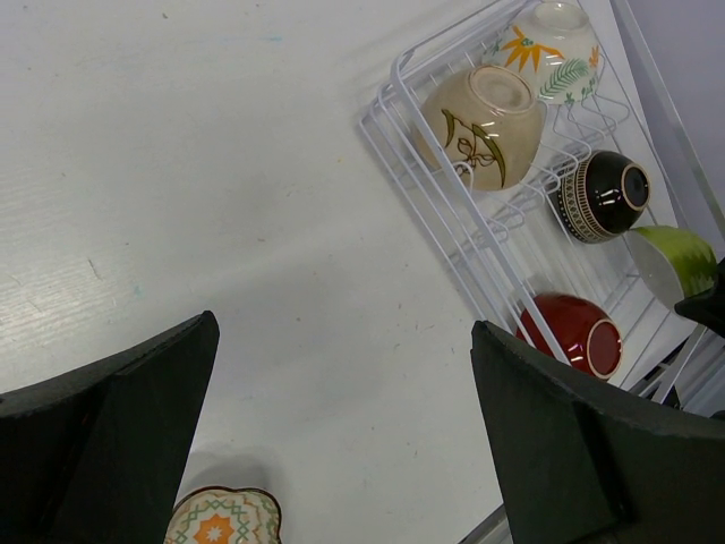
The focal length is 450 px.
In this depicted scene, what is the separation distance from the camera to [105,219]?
328mm

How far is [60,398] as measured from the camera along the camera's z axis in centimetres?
7.9

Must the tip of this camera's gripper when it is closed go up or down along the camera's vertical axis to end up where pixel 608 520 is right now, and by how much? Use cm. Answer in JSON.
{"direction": "down", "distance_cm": 2.1}

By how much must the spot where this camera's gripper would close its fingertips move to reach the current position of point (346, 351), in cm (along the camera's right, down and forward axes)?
(-0.8, 5.3, 25.8)

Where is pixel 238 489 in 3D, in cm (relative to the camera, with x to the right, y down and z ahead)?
(-9.9, 17.4, 35.7)

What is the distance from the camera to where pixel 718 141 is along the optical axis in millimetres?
618

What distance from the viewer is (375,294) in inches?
16.73

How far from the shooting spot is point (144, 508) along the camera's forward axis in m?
0.101

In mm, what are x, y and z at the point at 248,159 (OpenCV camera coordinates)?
(-96, -99, 378)

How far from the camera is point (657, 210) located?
2.106 ft

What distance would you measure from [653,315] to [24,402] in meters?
0.721

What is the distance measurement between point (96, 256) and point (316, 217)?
0.178 m

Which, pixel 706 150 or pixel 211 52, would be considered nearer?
pixel 211 52

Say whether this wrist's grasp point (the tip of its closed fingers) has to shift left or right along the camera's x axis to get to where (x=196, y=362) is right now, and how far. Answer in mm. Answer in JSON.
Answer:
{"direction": "left", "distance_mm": 43}

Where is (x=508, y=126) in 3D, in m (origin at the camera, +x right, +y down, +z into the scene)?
(0.120, -0.121, 0.361)

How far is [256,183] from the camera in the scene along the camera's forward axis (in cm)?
38.0

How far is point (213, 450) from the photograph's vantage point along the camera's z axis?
0.351m

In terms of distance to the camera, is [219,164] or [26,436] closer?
[26,436]

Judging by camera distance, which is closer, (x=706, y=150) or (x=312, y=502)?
(x=312, y=502)

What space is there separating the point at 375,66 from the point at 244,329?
28.6 cm

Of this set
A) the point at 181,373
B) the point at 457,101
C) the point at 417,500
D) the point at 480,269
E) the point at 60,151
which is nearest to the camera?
the point at 181,373

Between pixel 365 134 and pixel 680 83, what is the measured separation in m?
0.515

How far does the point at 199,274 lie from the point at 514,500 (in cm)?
30.4

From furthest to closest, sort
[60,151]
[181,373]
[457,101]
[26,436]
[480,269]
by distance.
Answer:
[480,269] > [457,101] > [60,151] > [181,373] > [26,436]

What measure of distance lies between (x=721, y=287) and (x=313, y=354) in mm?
359

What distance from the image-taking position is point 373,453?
1.356 feet

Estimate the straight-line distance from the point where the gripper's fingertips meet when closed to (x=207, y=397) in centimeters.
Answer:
24.7
